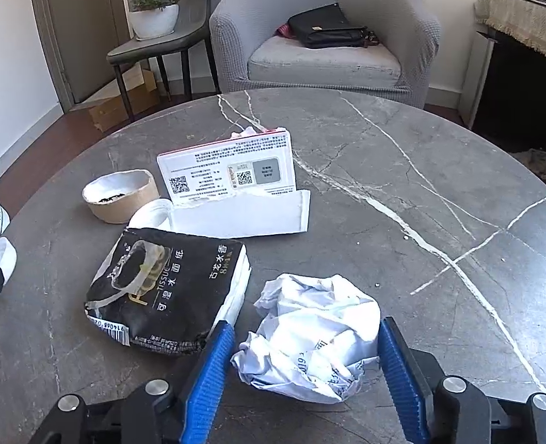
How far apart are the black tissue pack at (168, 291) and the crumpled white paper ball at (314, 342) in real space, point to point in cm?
6.6 centimeters
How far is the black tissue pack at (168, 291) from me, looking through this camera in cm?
12.8 centimeters
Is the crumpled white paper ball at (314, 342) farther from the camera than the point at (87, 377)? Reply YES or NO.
NO
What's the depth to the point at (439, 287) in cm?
14.3 centimeters
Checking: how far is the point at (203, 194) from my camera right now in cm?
18.2 centimeters
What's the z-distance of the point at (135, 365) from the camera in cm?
12.8 centimeters
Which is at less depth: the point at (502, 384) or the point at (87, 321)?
the point at (502, 384)
